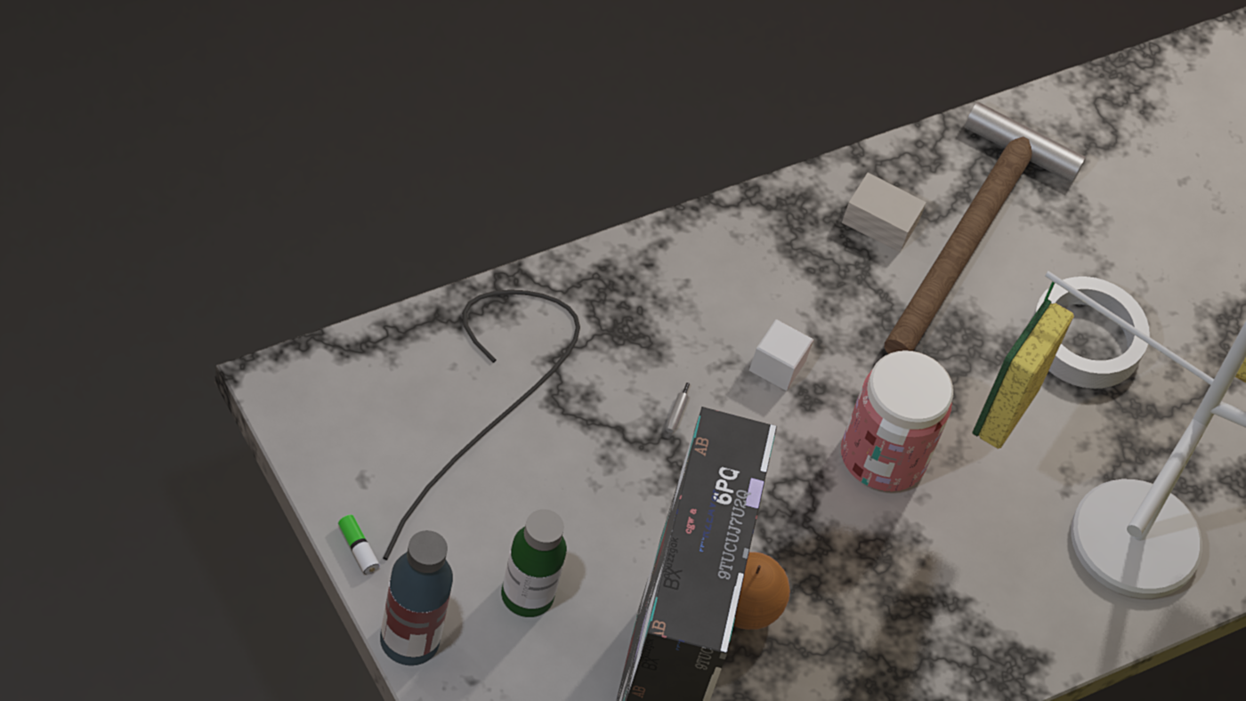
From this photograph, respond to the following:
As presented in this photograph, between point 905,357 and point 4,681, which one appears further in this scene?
point 4,681

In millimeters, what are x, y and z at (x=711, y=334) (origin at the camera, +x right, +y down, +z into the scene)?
(76, -14, 2804)

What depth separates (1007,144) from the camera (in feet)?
9.686

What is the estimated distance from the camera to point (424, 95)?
12.207ft

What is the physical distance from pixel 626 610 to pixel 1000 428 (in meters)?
0.336

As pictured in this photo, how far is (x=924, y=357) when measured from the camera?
2686mm

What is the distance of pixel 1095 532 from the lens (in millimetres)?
2732

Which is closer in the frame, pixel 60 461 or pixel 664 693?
pixel 664 693

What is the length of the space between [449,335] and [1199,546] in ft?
2.151

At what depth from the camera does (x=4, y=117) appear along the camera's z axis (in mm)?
3615

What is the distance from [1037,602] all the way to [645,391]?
1.221ft

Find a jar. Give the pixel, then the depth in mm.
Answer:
[897, 421], 2654 mm

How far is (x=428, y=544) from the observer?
2.478 m

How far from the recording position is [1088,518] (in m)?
2.739

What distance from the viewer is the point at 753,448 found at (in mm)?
2375

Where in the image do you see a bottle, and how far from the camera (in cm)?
(535, 565), 255.7 cm

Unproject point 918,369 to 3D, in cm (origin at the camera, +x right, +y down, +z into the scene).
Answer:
(24.3, 1.6, 267.8)

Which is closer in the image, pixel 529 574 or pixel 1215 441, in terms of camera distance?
pixel 529 574

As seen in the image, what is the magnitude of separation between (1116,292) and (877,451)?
31.3cm
